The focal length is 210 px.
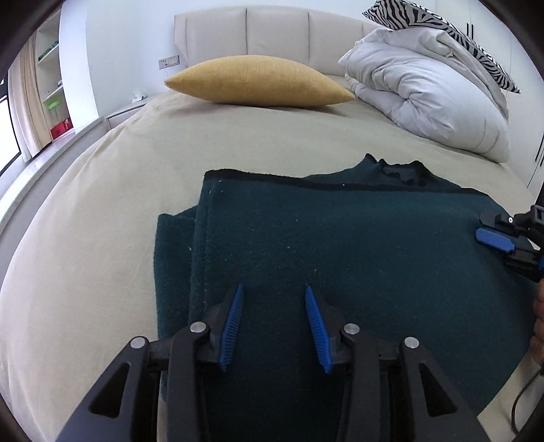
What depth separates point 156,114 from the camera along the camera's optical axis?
1.376ft

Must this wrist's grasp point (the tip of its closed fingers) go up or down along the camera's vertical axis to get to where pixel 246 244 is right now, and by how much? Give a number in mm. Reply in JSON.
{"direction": "up", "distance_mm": 27}

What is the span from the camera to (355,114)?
0.444 meters

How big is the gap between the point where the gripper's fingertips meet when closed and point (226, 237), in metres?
0.045

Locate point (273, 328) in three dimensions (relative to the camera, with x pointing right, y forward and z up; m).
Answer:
(0.000, 0.103, -0.051)

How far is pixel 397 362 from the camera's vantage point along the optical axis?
2.31 inches

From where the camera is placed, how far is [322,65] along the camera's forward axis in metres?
1.085

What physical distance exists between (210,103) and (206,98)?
0.059m

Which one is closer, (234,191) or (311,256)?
(311,256)

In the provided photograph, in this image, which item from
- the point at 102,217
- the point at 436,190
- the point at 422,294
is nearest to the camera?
the point at 422,294

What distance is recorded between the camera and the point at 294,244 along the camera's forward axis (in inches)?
5.33

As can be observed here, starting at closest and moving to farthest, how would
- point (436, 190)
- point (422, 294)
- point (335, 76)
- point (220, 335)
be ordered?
point (220, 335)
point (422, 294)
point (436, 190)
point (335, 76)

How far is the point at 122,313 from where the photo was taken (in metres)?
0.104

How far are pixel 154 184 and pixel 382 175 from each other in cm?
26.0

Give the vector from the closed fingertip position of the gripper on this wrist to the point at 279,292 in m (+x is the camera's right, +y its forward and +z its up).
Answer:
(0.004, -0.014, 0.001)

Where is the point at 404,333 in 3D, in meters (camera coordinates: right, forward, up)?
(0.081, 0.098, -0.061)

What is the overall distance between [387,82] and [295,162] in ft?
1.637

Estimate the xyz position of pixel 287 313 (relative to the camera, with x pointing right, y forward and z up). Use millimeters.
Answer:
(8, 108, -45)

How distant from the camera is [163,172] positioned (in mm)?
214

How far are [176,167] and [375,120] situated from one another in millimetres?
471

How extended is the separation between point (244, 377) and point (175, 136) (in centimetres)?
34.3

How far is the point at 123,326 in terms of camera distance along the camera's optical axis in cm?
9.8

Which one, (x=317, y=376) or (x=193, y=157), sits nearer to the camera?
(x=317, y=376)

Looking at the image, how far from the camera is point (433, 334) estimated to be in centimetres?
9.4

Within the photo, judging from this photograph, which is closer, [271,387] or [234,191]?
[271,387]

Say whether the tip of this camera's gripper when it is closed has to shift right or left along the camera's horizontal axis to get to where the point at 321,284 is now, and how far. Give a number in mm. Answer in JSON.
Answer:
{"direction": "right", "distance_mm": 29}

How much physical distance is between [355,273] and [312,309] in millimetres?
43
